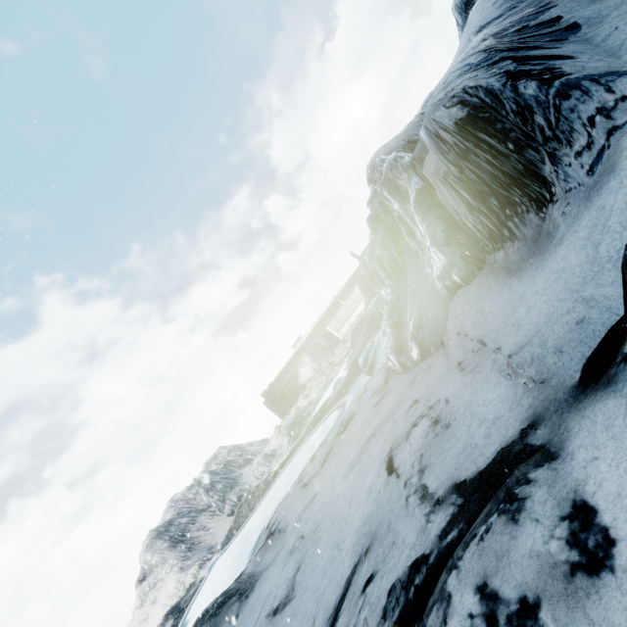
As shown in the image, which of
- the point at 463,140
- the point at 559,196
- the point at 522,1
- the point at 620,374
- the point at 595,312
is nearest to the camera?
the point at 620,374

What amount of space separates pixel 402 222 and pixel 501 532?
7791 millimetres

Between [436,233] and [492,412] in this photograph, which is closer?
[492,412]

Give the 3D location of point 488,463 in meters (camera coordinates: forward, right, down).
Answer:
(3.32, 1.85, 1.59)

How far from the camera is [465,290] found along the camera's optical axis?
6719mm

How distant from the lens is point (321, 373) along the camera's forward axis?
128 ft

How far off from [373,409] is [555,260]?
6.73m

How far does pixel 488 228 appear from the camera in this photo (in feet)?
18.9

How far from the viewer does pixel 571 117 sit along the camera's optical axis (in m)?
3.82

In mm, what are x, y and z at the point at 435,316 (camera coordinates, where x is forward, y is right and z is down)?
(7777, 3026, 85)

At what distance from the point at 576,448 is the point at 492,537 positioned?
93 cm

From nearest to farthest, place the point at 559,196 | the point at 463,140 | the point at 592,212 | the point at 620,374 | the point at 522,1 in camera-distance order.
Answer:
the point at 620,374, the point at 592,212, the point at 559,196, the point at 463,140, the point at 522,1

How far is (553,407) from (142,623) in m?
31.5

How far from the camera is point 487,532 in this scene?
7.94ft

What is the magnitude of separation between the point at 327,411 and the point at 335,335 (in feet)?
80.0

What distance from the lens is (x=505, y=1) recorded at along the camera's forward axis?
6.33m

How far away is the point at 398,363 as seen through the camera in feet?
30.6

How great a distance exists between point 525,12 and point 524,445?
7.07 metres

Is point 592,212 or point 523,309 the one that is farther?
point 523,309

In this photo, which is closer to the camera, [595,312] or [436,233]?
[595,312]

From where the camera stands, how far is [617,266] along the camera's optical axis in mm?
2992

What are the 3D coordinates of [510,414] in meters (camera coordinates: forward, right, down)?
(3.68, 2.32, 1.19)

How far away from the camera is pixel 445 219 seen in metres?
6.77
